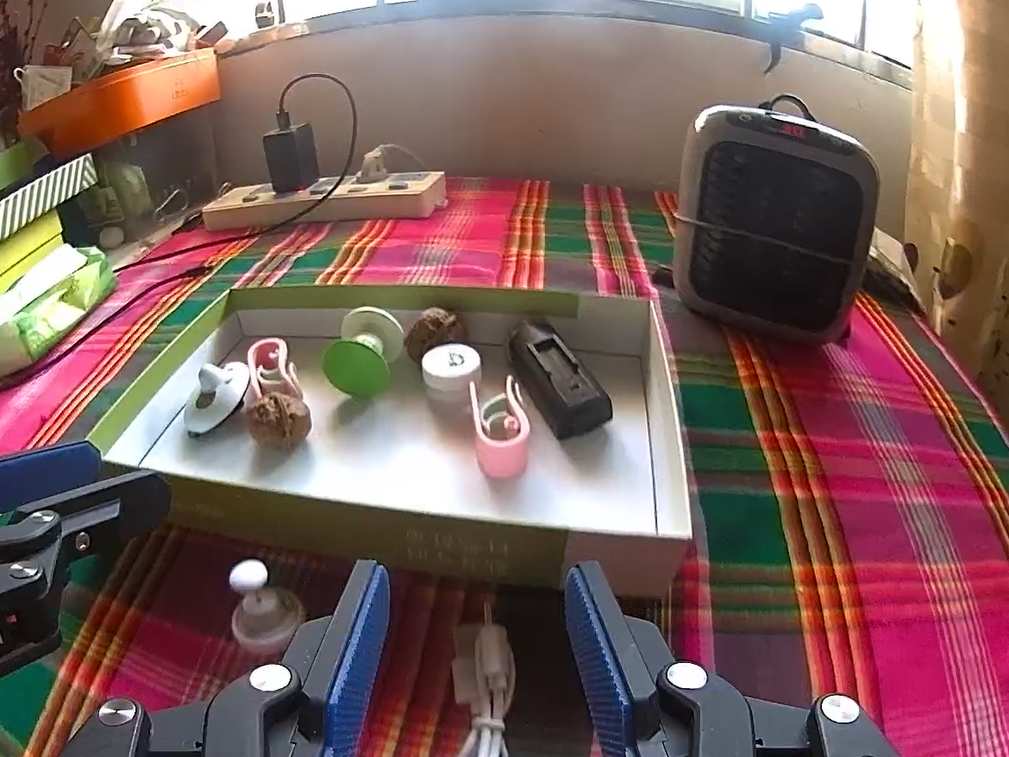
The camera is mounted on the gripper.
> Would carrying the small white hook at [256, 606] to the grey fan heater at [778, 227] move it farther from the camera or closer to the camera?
Farther.
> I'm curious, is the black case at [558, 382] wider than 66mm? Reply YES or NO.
NO.
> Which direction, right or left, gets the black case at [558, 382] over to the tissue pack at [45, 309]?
Left.
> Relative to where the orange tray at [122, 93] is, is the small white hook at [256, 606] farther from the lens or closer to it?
Closer.
